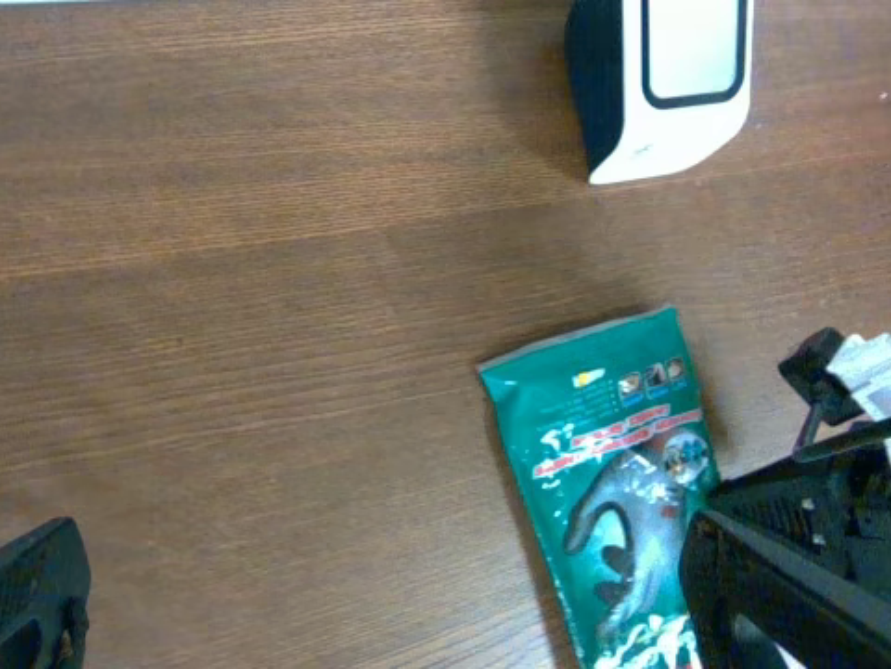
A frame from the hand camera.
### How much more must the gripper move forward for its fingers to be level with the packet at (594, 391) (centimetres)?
24.6 centimetres.

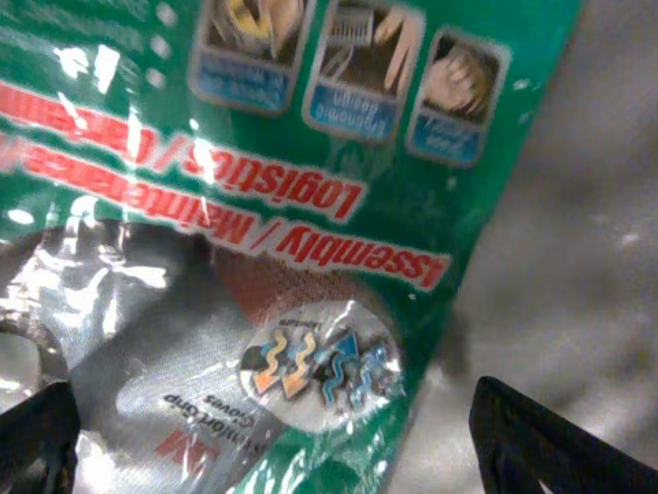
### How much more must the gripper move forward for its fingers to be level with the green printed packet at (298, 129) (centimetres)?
0.9 centimetres.

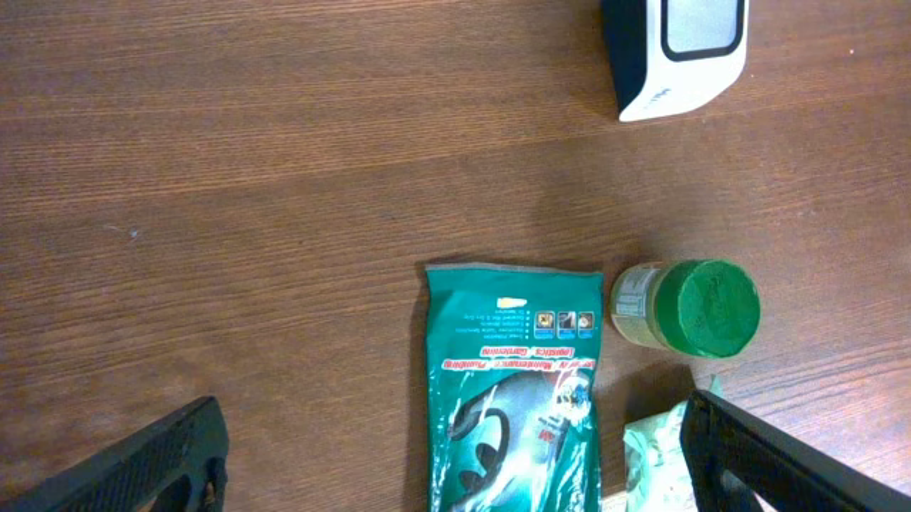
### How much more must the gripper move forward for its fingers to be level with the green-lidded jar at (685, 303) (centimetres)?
18.5 centimetres.

